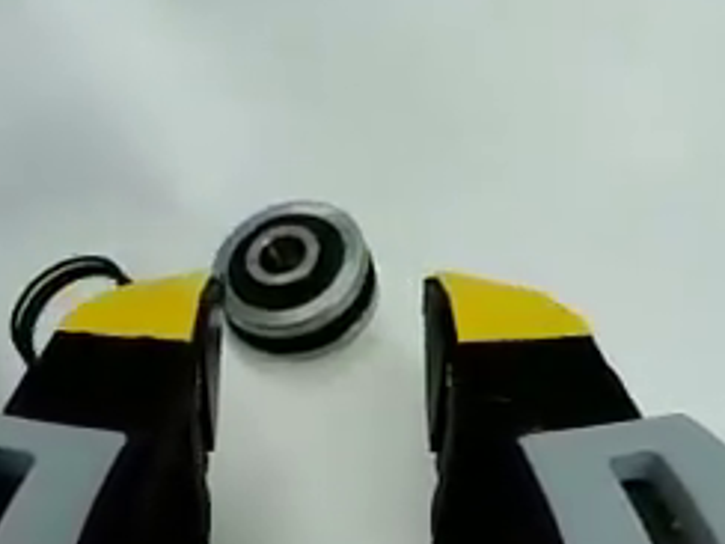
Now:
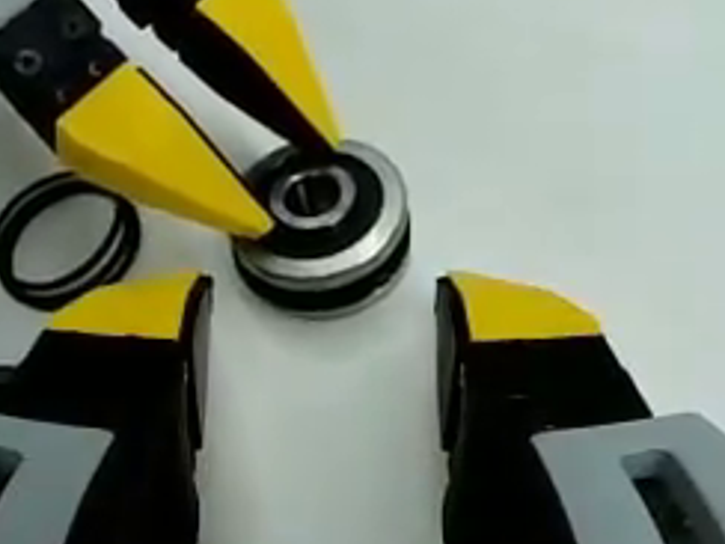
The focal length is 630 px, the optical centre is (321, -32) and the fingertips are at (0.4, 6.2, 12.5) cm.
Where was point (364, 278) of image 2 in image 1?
[336, 320]
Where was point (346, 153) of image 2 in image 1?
[310, 213]
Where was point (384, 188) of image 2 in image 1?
[346, 242]
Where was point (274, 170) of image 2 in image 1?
[248, 236]
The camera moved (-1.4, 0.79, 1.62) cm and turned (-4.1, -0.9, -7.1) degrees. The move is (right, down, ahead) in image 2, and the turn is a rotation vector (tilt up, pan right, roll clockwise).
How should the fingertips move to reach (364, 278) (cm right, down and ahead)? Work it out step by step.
Match in image 1: (336, 320)
Lens distortion: too large to triangulate
Depth by eye ≈ 12.3 cm
Right of the camera ≈ 0.9 cm
Down from the camera ≈ 6.6 cm
Offset = (right, down, depth) − fingertips = (0.9, 6.6, 12.3) − (0.4, 6.2, 12.5) = (0.5, 0.4, -0.2) cm
Is that point where the fingertips would close? yes
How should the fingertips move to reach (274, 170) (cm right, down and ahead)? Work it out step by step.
Match in image 1: (248, 236)
Lens distortion: too large to triangulate
Depth by eye ≈ 14.3 cm
Right of the camera ≈ -1.1 cm
Down from the camera ≈ 4.8 cm
Offset = (right, down, depth) − fingertips = (-1.1, 4.8, 14.3) − (0.4, 6.2, 12.5) = (-1.5, -1.4, 1.8) cm
Is that point where the fingertips would close? no
